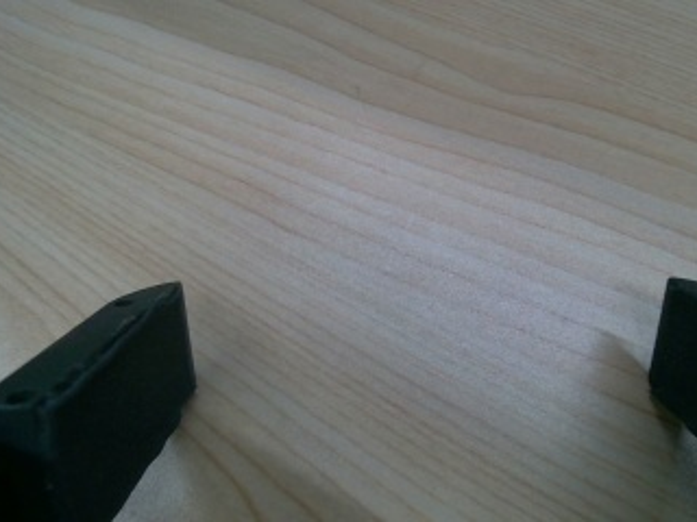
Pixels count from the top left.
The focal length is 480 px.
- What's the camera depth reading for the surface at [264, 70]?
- 139 mm.
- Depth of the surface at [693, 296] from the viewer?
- 70 mm.
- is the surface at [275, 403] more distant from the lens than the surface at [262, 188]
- No.
